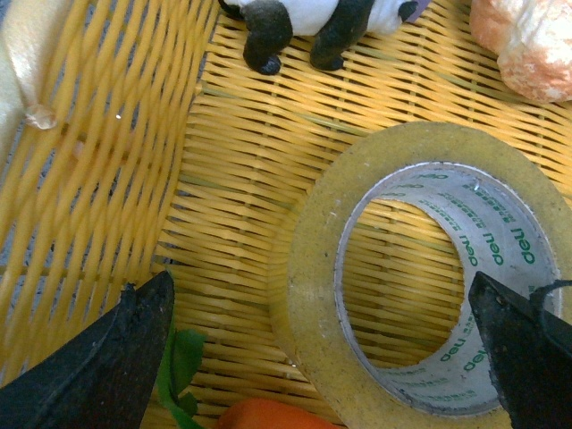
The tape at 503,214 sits 79 mm from the gripper's fingertips.
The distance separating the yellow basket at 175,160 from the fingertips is 88 mm.
